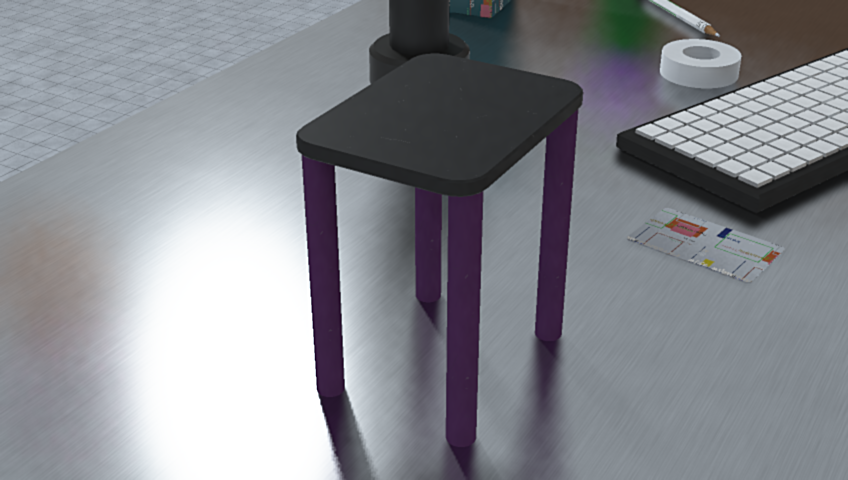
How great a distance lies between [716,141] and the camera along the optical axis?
816 mm

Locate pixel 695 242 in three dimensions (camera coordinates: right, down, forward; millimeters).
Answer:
(175, 2, 723)

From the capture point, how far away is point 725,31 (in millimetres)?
1064

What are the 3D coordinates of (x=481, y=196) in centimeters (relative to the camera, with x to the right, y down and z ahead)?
(2.5, -1.9, 48.8)

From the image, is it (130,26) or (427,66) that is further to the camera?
(130,26)

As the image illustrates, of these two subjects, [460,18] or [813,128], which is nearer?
[813,128]

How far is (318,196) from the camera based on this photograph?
0.528 metres

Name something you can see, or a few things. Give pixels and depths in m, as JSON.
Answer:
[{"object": "card", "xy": [707, 245], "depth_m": 0.720}]

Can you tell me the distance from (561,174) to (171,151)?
1.217ft

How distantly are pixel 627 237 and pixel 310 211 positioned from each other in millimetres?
270

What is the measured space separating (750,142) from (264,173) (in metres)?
0.352

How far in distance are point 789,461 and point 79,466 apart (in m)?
0.343

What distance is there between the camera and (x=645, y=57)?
100.6 centimetres

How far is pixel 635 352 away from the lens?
2.040ft

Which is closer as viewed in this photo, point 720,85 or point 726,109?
point 726,109

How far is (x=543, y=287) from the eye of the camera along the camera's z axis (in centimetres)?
61.5

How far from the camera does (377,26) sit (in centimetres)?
107.7

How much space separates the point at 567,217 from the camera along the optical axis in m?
0.594
